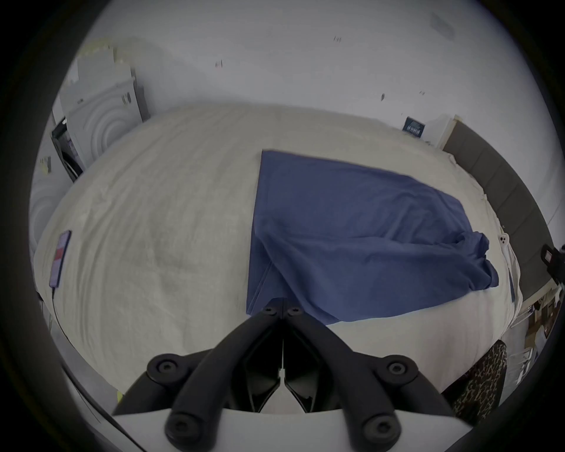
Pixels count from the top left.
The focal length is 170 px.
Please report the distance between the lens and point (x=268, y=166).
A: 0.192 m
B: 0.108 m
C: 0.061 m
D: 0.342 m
D: 0.342 m
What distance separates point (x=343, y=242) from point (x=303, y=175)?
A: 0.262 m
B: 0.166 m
B: 0.166 m
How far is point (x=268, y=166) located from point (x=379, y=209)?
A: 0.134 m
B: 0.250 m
B: 0.250 m
